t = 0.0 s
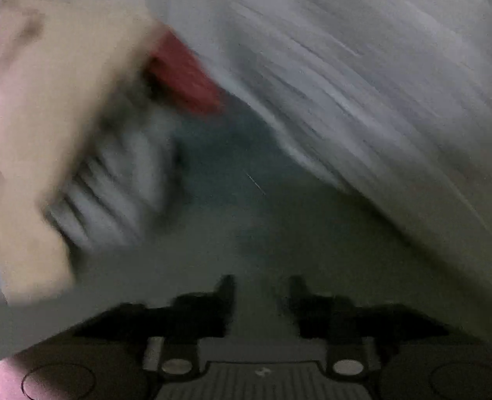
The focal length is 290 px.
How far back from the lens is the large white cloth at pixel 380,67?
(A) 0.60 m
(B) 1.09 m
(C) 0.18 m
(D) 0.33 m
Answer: (D) 0.33 m
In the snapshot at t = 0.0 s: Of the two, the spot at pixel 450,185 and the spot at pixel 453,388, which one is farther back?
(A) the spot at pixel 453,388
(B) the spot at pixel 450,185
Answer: (B) the spot at pixel 450,185
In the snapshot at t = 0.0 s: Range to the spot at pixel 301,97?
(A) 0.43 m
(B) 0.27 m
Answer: (A) 0.43 m
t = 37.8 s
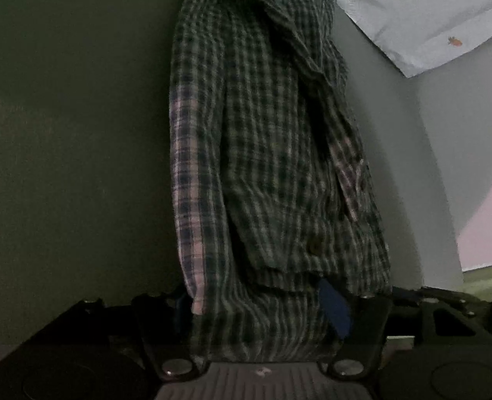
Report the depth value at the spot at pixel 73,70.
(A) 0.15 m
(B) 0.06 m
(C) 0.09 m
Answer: (A) 0.15 m
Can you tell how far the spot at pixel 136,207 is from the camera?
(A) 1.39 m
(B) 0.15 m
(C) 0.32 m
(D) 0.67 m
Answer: (B) 0.15 m
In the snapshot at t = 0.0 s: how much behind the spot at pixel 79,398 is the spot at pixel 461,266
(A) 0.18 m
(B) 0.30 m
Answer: (B) 0.30 m
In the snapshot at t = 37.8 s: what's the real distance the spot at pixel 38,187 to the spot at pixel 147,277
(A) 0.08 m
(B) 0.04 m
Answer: (A) 0.08 m
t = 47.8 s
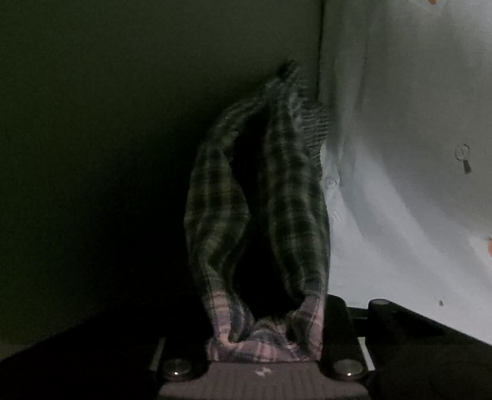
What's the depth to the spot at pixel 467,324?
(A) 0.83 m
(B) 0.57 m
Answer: (B) 0.57 m
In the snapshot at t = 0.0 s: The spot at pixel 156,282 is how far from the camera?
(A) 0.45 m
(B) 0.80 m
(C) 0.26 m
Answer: (C) 0.26 m
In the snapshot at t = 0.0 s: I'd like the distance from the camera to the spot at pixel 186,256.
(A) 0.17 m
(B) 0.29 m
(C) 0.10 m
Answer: (B) 0.29 m
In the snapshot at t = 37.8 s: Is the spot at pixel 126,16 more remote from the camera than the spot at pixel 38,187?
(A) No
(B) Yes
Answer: (B) Yes
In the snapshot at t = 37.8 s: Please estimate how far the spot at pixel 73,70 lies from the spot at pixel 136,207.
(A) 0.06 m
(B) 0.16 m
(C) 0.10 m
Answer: (C) 0.10 m
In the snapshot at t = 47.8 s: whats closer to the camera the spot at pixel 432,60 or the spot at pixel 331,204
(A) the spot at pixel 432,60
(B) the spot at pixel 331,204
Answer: (A) the spot at pixel 432,60
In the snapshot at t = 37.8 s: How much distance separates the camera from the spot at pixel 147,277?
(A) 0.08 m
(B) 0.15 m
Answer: (B) 0.15 m
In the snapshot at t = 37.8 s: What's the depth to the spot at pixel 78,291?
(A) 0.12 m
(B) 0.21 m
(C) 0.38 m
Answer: (A) 0.12 m
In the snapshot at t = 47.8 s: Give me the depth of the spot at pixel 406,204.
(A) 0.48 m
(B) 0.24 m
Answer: (A) 0.48 m
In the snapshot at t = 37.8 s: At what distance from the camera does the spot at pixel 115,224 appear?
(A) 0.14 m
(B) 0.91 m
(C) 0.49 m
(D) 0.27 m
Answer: (A) 0.14 m
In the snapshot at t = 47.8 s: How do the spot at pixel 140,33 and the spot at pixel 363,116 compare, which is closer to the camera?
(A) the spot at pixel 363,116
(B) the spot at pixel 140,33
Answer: (B) the spot at pixel 140,33
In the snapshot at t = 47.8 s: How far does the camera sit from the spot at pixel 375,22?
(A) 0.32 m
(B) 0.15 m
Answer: (A) 0.32 m
